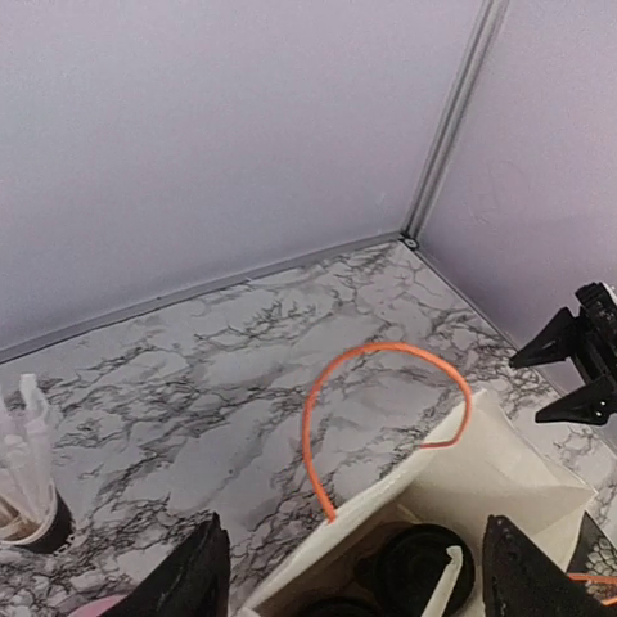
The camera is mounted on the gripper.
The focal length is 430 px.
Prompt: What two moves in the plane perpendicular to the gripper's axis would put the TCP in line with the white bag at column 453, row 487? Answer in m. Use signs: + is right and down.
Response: (0.085, 0.188)

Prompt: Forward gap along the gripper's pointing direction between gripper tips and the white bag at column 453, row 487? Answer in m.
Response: 0.191

